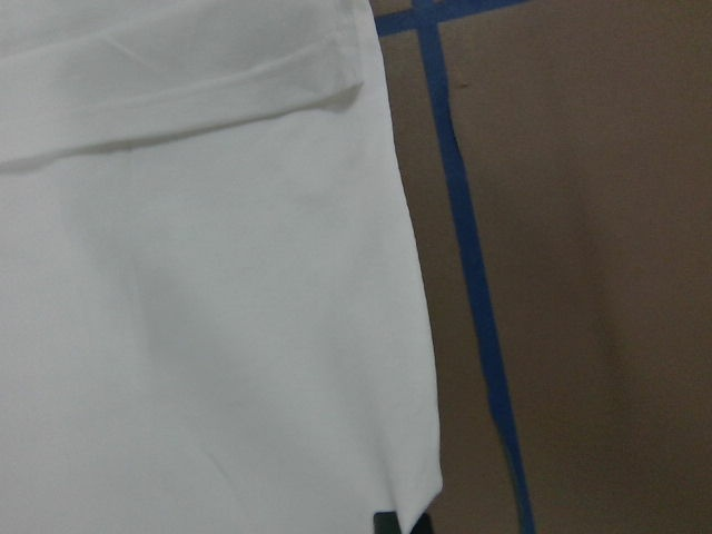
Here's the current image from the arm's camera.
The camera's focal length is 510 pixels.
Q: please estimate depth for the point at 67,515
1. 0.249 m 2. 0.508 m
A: 1
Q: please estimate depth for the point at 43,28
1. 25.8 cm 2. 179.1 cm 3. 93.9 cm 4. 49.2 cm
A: 1
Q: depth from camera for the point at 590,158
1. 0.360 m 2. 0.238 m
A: 2
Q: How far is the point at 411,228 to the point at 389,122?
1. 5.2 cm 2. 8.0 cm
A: 1
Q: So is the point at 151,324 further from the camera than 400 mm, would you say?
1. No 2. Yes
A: 1
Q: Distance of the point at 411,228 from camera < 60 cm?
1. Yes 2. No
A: 1
